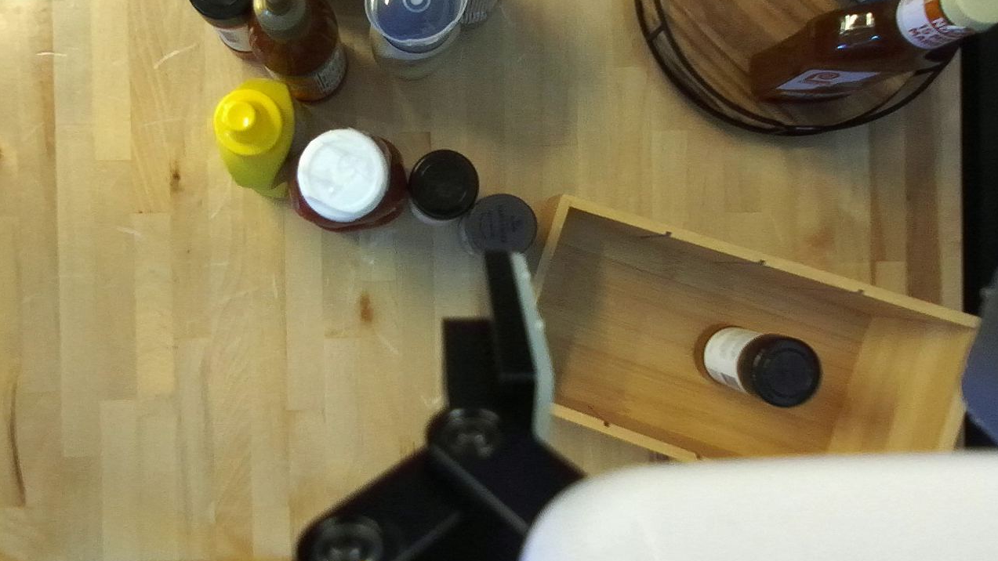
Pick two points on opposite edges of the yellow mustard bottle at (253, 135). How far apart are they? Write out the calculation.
Real size ≈ 4.6 cm
Endpoints: (215, 130), (292, 141)
Size in the image = sqrt((292 - 215)^2 + (141 - 130)^2) = 78 px
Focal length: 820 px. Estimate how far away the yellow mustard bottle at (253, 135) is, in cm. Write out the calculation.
Depth = focal length * real size / size in the image = 820 * 4.6 / 78 = 48.4 cm
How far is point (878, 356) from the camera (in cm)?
60.5
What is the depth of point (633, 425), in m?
0.62
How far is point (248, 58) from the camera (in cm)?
61.3
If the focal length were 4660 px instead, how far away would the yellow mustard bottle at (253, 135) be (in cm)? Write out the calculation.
Depth = focal length * real size / size in the image = 4660 * 4.6 / 78 = 274.8 cm
